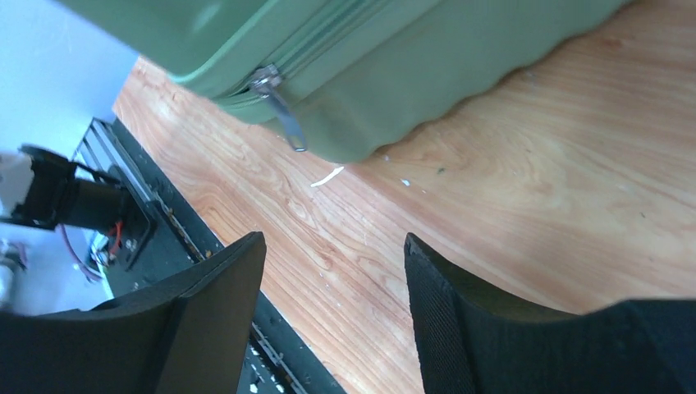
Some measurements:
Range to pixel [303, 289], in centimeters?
about 27.1 cm
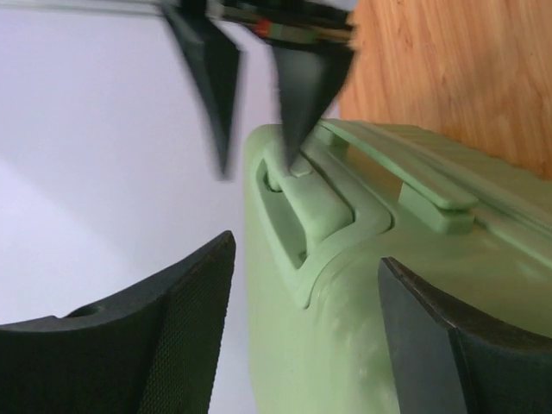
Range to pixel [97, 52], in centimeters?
about 72.8 cm
